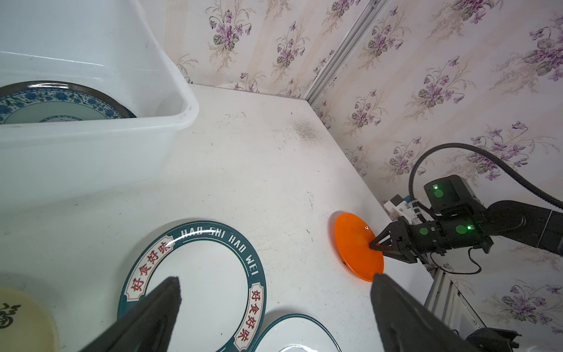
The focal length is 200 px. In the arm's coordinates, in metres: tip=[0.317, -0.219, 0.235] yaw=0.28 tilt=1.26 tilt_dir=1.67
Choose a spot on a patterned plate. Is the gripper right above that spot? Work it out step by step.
Patterned plate: pixel (215, 265)
Spot straight below the gripper: (192, 333)
Error right in the picture ≈ 0.012 m
Error up in the picture ≈ 0.076 m
Picture right, in the arm's axes = (cos(yaw), sin(yaw)) = (cos(0.28), sin(0.28)) = (0.961, 0.276)
Picture up, in the arm's axes = (-sin(yaw), cos(yaw)) = (-0.276, 0.961)
Move = error right × picture right + error up × picture up = 0.012 × (0.961, 0.276) + 0.076 × (-0.276, 0.961) = (-0.009, 0.076) m
New position = tip + move = (0.317, -0.219) + (-0.009, 0.076) = (0.308, -0.143) m
Distance to move = √((-0.009)² + 0.076²) = 0.077 m
Lined up (within 0.02 m)? 0.077 ≥ 0.02, so no
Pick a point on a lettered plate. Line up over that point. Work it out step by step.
Lettered plate: pixel (296, 333)
Spot straight below the gripper: (192, 333)
Error right in the picture ≈ 0.147 m
Error up in the picture ≈ 0.007 m
Picture right, in the arm's axes = (cos(yaw), sin(yaw)) = (cos(0.28), sin(0.28)) = (0.961, 0.276)
Picture up, in the arm's axes = (-sin(yaw), cos(yaw)) = (-0.276, 0.961)
Move = error right × picture right + error up × picture up = 0.147 × (0.961, 0.276) + 0.007 × (-0.276, 0.961) = (0.139, 0.047) m
New position = tip + move = (0.317, -0.219) + (0.139, 0.047) = (0.456, -0.172) m
Distance to move = √(0.139² + 0.047²) = 0.147 m
Already lined up (within 0.02 m)? 0.147 ≥ 0.02, so no
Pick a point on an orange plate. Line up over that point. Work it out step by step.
Orange plate: pixel (354, 235)
Spot straight below the gripper: (192, 333)
Error right in the picture ≈ 0.332 m
Error up in the picture ≈ 0.194 m
Picture right, in the arm's axes = (cos(yaw), sin(yaw)) = (cos(0.28), sin(0.28)) = (0.961, 0.276)
Picture up, in the arm's axes = (-sin(yaw), cos(yaw)) = (-0.276, 0.961)
Move = error right × picture right + error up × picture up = 0.332 × (0.961, 0.276) + 0.194 × (-0.276, 0.961) = (0.266, 0.278) m
New position = tip + move = (0.317, -0.219) + (0.266, 0.278) = (0.583, 0.059) m
Distance to move = √(0.266² + 0.278²) = 0.385 m
Already lined up (within 0.02 m)? 0.385 ≥ 0.02, so no
